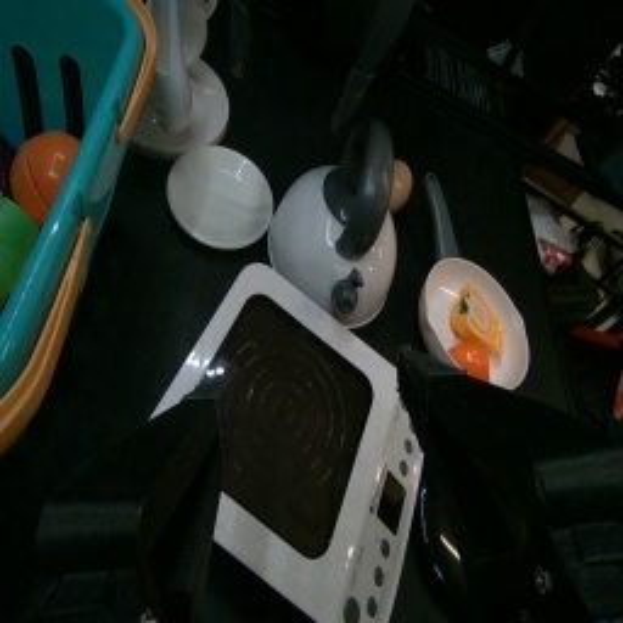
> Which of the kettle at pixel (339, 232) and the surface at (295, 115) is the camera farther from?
the surface at (295, 115)
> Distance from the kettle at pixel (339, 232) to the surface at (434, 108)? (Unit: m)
0.327 m
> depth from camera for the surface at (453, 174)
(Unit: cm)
47.0 cm
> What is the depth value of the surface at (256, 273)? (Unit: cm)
27.4 cm
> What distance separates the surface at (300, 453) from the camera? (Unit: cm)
23.3 cm
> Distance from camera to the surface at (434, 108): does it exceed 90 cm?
no
